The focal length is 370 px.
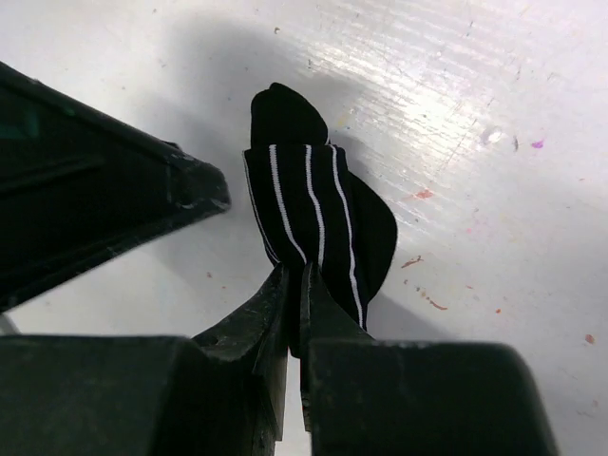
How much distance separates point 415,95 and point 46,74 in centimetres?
26.5

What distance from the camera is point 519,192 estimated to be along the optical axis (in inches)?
5.16

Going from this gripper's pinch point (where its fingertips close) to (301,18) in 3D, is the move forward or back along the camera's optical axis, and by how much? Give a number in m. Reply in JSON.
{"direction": "forward", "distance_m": 0.019}

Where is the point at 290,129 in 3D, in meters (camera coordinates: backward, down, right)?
(-0.140, -0.036, -0.008)

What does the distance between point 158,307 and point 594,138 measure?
0.725 feet

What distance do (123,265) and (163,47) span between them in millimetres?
132

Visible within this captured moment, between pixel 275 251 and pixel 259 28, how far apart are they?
11.2 centimetres

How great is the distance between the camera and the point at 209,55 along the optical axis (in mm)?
194

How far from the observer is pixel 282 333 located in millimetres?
94

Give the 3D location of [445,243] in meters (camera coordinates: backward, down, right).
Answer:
(-0.143, 0.007, 0.051)

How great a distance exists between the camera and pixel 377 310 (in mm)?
157

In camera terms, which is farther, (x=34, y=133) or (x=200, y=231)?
(x=200, y=231)

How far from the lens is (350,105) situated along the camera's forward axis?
15.9cm

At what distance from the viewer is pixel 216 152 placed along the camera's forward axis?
0.194 metres

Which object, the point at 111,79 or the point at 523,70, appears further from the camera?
the point at 111,79

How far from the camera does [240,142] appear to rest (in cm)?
18.6

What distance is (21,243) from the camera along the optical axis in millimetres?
85

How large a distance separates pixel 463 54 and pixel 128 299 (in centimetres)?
22.3

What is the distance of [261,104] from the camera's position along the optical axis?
14.2cm

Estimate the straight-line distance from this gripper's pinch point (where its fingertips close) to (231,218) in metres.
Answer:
0.059

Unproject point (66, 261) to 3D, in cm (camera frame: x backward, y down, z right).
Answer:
(-9.0, 0.9, -6.0)

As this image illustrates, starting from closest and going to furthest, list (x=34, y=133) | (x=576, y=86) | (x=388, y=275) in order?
(x=34, y=133) < (x=576, y=86) < (x=388, y=275)

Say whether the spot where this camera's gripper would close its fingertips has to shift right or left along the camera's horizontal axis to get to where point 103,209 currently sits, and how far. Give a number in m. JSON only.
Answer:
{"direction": "left", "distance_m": 0.047}

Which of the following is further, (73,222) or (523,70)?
(523,70)

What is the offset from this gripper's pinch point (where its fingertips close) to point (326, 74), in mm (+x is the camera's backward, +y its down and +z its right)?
(-14, -85, 12)

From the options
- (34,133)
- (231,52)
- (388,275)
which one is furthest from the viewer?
(231,52)
